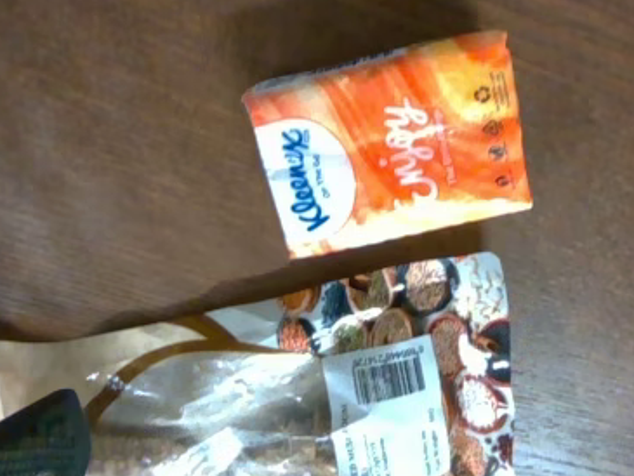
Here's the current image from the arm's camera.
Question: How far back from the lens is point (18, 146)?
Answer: about 200 millimeters

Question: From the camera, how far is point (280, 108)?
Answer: about 158 millimeters

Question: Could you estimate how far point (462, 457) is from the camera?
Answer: about 199 millimeters

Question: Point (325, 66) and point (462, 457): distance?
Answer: about 143 millimeters

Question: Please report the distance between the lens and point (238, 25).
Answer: about 179 millimeters

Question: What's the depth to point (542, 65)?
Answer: about 171 millimeters

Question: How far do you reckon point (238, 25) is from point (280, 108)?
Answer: about 40 millimeters

